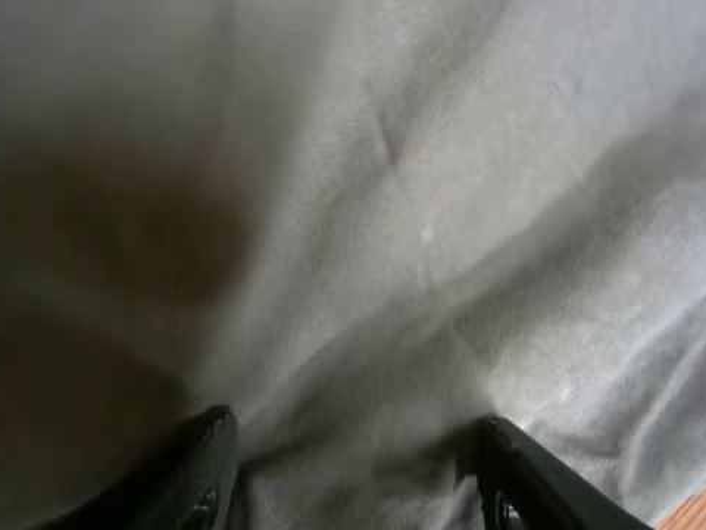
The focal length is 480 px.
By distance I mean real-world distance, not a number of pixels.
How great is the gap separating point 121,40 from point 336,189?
0.041 metres

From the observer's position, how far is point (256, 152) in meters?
0.081

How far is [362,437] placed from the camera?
0.102 m

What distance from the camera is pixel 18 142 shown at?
67 millimetres

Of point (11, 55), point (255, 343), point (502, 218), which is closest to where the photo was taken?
point (11, 55)

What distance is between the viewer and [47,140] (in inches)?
2.71

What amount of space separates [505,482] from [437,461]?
0.043 meters

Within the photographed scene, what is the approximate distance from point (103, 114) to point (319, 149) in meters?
0.034

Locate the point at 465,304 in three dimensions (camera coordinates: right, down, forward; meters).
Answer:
(0.028, 0.010, 0.118)

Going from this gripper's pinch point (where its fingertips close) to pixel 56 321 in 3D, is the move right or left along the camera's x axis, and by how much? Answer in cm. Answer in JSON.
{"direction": "left", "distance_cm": 4.7}

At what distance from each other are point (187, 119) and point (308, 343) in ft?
0.152

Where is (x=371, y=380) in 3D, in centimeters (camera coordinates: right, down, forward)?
(0.4, 2.5, 10.2)

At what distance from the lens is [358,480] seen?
4.04 inches

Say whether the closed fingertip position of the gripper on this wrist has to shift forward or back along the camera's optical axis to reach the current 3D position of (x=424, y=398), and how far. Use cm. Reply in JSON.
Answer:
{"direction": "forward", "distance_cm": 2.1}

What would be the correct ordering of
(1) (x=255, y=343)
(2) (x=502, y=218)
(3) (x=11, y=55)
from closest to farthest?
(3) (x=11, y=55) < (1) (x=255, y=343) < (2) (x=502, y=218)

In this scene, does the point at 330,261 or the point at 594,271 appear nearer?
the point at 330,261

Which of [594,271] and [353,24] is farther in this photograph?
[594,271]

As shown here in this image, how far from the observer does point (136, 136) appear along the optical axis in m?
0.073

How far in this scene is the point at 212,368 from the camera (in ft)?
0.290

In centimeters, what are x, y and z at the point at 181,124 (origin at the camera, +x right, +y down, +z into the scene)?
(-2.7, -2.2, 7.5)

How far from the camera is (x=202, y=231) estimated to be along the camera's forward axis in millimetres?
81

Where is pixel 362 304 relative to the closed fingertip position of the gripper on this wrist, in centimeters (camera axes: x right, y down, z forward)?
(0.1, -2.6, 0.2)

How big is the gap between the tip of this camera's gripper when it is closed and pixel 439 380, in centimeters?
3.1

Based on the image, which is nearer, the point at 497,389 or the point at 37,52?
the point at 37,52

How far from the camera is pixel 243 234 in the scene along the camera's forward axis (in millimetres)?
84

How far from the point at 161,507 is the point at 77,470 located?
3.2 centimetres
